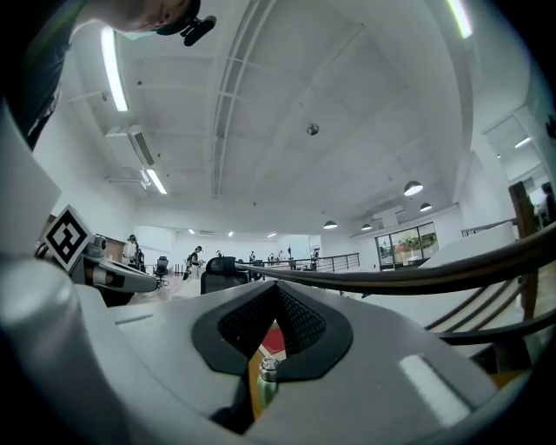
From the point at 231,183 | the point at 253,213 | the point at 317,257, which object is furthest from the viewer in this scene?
the point at 317,257

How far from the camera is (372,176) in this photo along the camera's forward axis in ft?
12.13

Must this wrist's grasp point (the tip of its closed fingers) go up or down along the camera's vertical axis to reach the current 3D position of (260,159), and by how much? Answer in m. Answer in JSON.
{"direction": "up", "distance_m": 1.552}

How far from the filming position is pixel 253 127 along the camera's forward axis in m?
2.29

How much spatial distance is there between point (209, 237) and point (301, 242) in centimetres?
412.4

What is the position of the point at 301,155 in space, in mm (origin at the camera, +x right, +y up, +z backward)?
(566, 1577, -3070)

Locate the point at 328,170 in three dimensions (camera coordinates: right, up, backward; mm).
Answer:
(1460, 1392, -3599)

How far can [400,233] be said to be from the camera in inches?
181.93

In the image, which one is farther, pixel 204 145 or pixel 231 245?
pixel 231 245

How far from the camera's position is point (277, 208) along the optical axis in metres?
5.21

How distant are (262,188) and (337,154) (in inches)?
100.88

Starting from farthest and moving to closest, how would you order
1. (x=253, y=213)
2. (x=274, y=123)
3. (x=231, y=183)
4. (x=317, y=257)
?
(x=317, y=257)
(x=253, y=213)
(x=231, y=183)
(x=274, y=123)

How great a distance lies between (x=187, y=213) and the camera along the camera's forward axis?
160.20 inches

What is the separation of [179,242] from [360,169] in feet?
24.77

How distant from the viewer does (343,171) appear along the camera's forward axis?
358.4 centimetres

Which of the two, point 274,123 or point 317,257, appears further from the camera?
point 317,257

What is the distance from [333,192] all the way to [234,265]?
453.7 centimetres

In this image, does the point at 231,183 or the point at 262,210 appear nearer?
the point at 231,183

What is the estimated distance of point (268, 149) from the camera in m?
2.86

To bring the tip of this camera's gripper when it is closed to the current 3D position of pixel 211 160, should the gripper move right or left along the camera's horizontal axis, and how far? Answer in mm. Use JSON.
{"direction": "left", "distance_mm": 1587}

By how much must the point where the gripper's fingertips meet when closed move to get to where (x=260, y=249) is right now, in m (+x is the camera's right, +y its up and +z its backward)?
(-0.840, -1.363, -5.540)

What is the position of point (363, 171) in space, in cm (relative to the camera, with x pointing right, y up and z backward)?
(260.5, 143.2, -351.3)

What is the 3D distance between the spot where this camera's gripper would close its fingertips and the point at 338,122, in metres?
3.11

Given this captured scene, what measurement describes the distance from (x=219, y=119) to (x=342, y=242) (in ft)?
21.49

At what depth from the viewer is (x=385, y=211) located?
4881 millimetres

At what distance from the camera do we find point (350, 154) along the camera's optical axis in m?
2.95

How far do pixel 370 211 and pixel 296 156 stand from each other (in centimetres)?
476.9
